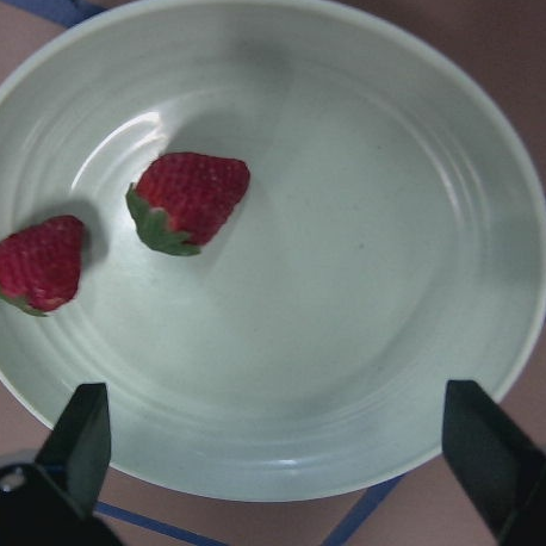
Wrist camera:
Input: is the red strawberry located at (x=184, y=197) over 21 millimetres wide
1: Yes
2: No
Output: 1
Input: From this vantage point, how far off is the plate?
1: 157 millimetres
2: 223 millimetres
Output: 2
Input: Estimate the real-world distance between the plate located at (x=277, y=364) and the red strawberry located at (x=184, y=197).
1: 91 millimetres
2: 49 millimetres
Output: 1
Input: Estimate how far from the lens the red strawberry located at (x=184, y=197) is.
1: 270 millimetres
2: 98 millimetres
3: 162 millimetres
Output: 3
